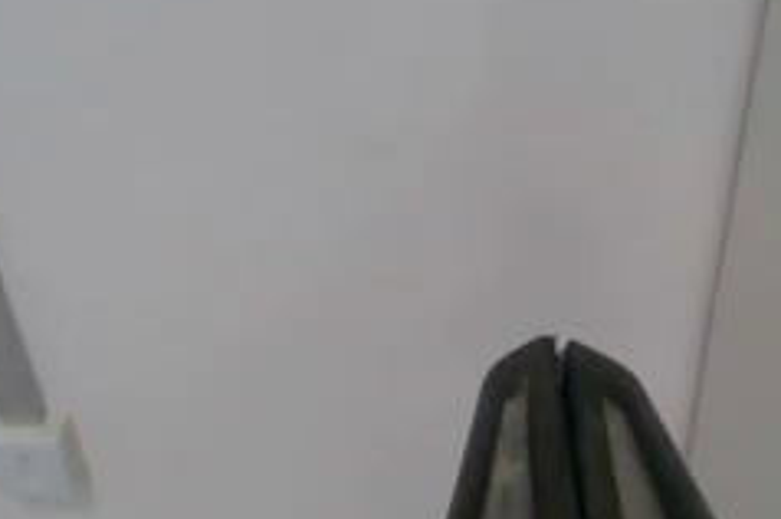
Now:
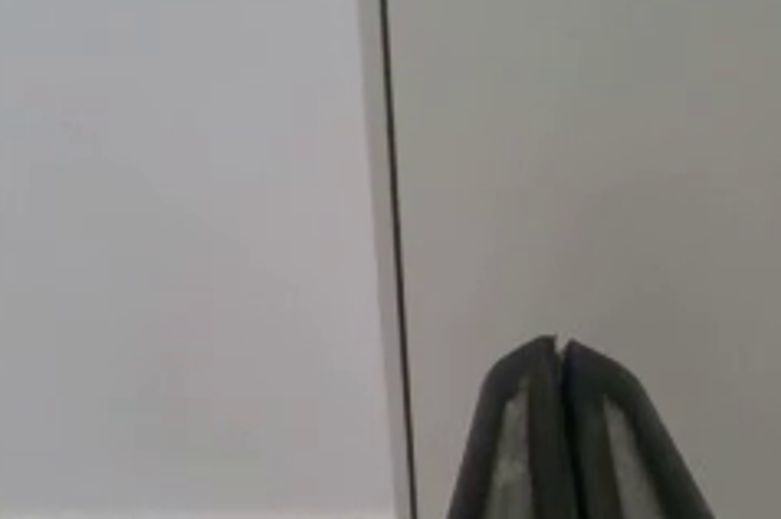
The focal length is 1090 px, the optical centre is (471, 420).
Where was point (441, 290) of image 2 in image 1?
out of view
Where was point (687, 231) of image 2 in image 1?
out of view
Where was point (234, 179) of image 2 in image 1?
[540, 279]
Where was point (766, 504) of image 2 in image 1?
out of view
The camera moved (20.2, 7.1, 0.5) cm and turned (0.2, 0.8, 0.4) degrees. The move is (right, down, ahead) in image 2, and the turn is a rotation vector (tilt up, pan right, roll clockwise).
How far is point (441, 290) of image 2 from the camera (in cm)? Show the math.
Match in image 1: out of view, so can't triangulate
Depth: about 50.1 cm
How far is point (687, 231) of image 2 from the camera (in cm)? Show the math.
Match in image 1: out of view, so can't triangulate
Depth: about 48.6 cm
